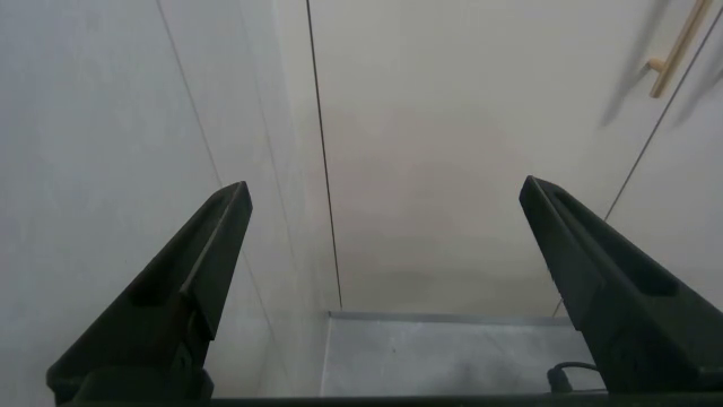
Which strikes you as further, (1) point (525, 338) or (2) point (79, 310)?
(1) point (525, 338)

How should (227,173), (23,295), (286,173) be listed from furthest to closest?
1. (286,173)
2. (227,173)
3. (23,295)

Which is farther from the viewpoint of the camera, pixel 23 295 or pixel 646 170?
pixel 646 170

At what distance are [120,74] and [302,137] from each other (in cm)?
30.1

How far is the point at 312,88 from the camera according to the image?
0.404 meters

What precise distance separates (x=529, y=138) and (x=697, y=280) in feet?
1.402

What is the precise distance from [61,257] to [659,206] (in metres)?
0.639

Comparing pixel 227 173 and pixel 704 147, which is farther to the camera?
pixel 704 147

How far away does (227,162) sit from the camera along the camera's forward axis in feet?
0.814

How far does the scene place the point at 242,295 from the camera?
0.298 m

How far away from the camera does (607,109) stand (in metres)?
0.420

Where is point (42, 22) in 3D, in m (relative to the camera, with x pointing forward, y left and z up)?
(0.112, 0.097, 0.056)

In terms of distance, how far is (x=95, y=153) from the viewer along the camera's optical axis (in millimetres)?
136

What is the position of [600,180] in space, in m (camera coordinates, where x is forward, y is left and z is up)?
(0.486, -0.319, 0.034)

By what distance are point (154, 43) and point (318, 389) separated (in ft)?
2.168

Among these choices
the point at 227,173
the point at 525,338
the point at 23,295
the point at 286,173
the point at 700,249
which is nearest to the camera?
the point at 23,295

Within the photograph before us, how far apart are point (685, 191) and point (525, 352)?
429 mm

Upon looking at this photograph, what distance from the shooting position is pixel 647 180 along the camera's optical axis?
47.8 cm

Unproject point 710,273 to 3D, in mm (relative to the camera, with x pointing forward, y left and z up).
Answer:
(580, -557, -107)

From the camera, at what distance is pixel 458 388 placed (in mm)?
713

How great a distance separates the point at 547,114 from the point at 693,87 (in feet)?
0.493

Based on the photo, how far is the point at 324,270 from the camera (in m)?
0.613

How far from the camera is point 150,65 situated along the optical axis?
162 mm
